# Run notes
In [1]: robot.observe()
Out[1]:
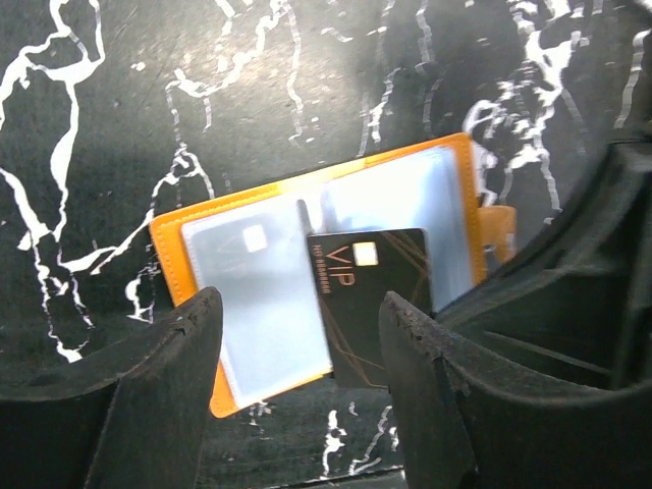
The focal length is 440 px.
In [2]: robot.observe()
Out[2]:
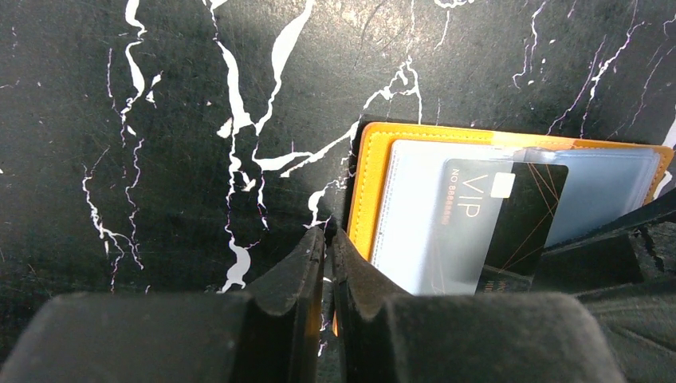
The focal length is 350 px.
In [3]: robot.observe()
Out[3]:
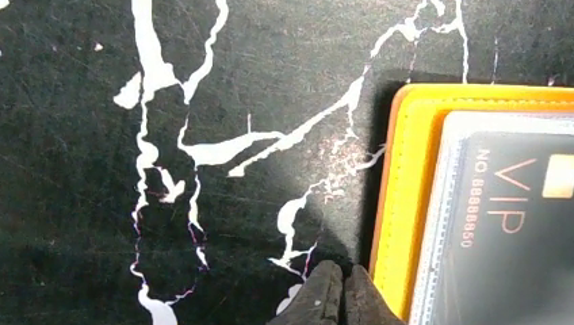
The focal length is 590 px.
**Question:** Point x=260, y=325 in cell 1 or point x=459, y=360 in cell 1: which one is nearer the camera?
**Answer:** Comparing point x=260, y=325 in cell 1 with point x=459, y=360 in cell 1, the nearer to the camera is point x=459, y=360 in cell 1.

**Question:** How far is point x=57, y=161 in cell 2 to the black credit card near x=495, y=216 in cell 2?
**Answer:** A straight line from point x=57, y=161 in cell 2 to the black credit card near x=495, y=216 in cell 2 would be 6.8 inches long.

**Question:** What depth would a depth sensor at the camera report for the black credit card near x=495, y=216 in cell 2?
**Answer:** The scene depth at the black credit card near x=495, y=216 in cell 2 is 6.1 inches.

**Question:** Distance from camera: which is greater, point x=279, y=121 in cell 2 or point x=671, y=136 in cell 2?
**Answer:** Comparing point x=279, y=121 in cell 2 with point x=671, y=136 in cell 2, the object at greater depth is point x=671, y=136 in cell 2.

